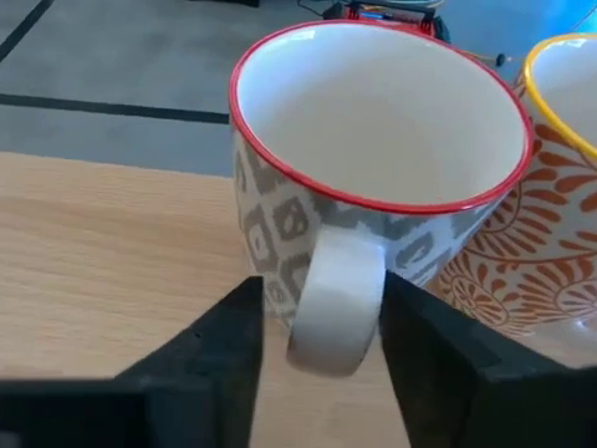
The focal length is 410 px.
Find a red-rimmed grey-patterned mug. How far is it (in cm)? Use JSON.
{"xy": [376, 187], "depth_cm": 14.4}
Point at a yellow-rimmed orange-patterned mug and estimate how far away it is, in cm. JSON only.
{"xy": [582, 198], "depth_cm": 11.0}
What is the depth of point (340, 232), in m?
0.095
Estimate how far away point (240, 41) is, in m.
2.027
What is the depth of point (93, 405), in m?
0.035
